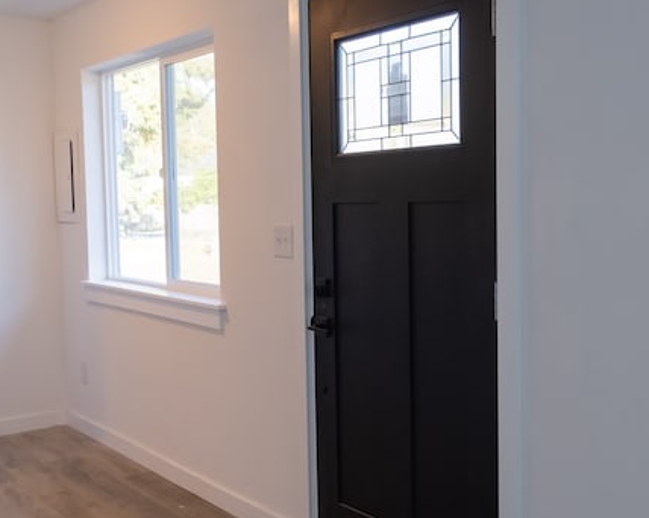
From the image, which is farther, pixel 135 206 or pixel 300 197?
pixel 135 206

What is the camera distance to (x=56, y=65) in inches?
184

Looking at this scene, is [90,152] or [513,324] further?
[90,152]

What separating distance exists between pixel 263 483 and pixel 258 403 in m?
0.34

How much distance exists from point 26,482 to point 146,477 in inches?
23.1

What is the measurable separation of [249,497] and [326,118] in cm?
166

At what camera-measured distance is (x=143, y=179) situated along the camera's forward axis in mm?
4190

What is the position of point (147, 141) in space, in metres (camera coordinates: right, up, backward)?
(-0.96, 0.64, -4.12)

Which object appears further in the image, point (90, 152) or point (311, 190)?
point (90, 152)

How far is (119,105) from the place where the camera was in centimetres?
441

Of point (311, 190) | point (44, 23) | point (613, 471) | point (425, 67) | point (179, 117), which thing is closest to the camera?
point (613, 471)

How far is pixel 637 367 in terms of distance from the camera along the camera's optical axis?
6.22 feet

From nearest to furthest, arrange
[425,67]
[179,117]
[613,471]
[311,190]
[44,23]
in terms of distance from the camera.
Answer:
[613,471] < [425,67] < [311,190] < [179,117] < [44,23]

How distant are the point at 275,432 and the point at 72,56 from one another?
2673mm

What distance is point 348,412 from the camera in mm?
2792

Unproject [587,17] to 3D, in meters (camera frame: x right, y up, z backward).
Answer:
(0.67, 0.62, -1.94)

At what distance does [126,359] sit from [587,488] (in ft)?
9.09

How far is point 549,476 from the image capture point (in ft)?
6.97

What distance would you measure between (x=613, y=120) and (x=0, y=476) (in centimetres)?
342

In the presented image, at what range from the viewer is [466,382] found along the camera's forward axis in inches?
92.4

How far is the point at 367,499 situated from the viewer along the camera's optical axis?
2744mm

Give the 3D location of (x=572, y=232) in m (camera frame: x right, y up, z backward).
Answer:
(0.65, 0.07, -2.01)

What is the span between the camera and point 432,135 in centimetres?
240
